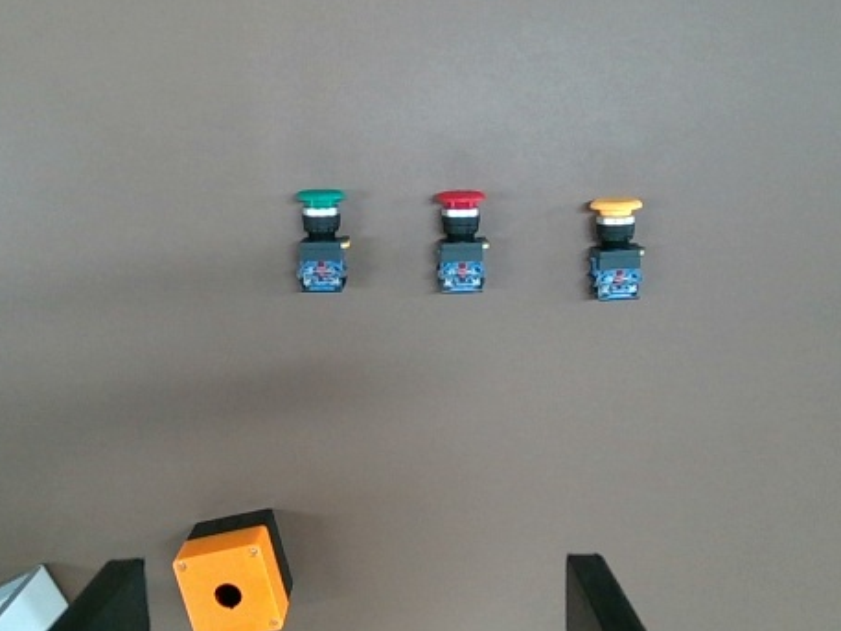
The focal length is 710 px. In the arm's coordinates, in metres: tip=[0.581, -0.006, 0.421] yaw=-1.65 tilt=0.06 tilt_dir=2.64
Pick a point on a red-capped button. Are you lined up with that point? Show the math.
Red-capped button: pixel (449, 197)
Spot straight below the gripper: (398, 294)
Offset right in the image ≈ 0.041 m
Offset up in the image ≈ 0.077 m
Image right, in the arm's axes = (cos(yaw), sin(yaw)) = (cos(-1.65), sin(-1.65)) = (-0.079, -0.997)
Image up, in the arm's axes = (-sin(yaw), cos(yaw)) = (0.997, -0.079)
Move = offset right × image right + offset up × image up = 0.041 × (-0.079, -0.997) + 0.077 × (0.997, -0.079) = (0.074, -0.047) m
Goal = tip + move = (0.581, -0.006) + (0.074, -0.047) = (0.655, -0.053) m
Length of the move = √(0.074² + (-0.047)²) = 0.088 m
Lined up (within 0.02 m)? 0.088 ≥ 0.02, so no
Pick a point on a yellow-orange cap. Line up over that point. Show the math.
Yellow-orange cap: pixel (617, 206)
Spot straight below the gripper: (398, 294)
Offset right in the image ≈ 0.168 m
Offset up in the image ≈ 0.069 m
Image right, in the arm's axes = (cos(yaw), sin(yaw)) = (cos(-1.65), sin(-1.65)) = (-0.079, -0.997)
Image up, in the arm's axes = (-sin(yaw), cos(yaw)) = (0.997, -0.079)
Move = offset right × image right + offset up × image up = 0.168 × (-0.079, -0.997) + 0.069 × (0.997, -0.079) = (0.056, -0.173) m
Goal = tip + move = (0.581, -0.006) + (0.056, -0.173) = (0.637, -0.179) m
Length of the move = √(0.056² + (-0.173)²) = 0.182 m
Lined up before the move (within 0.02 m)? 0.182 ≥ 0.02, so no
